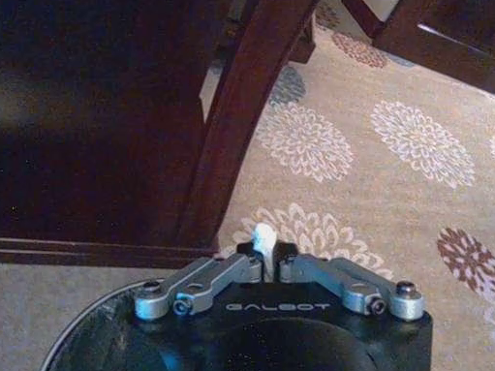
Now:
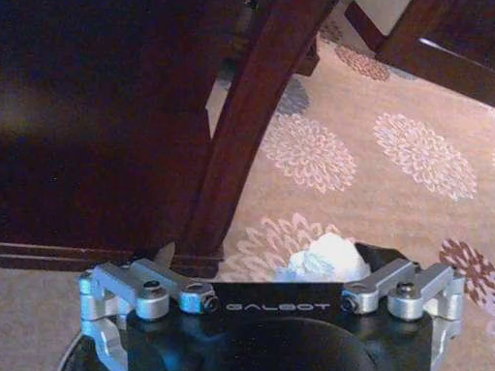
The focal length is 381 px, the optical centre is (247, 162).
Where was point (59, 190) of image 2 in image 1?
[48, 182]
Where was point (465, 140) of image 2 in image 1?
[463, 128]
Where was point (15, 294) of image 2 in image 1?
[5, 290]
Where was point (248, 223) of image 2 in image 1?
[243, 213]
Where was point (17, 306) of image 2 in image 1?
[7, 301]
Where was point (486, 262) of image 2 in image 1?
[484, 250]
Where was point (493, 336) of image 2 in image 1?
[491, 324]
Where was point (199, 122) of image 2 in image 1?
[192, 111]
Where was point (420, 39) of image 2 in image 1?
[418, 24]
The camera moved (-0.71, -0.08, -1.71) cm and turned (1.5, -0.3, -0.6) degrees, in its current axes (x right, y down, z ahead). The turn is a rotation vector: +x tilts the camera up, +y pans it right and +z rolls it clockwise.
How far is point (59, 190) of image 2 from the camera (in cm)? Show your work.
In image 1: (48, 182)
Lens distortion: small
Corrected for the turn = (48, 182) rotated by (-1.5, 0.3, 0.6) degrees = (50, 190)
Parallax in x = 50 - 59 = -9 px, too small to triangulate
Depth: about 68.3 cm
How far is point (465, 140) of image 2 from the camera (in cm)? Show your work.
In image 1: (463, 128)
Lens distortion: small
Corrected for the turn = (463, 128) rotated by (-1.5, 0.3, 0.6) degrees = (466, 140)
Parallax in x = 466 - 465 = 1 px, too small to triangulate
Depth: about 164.2 cm
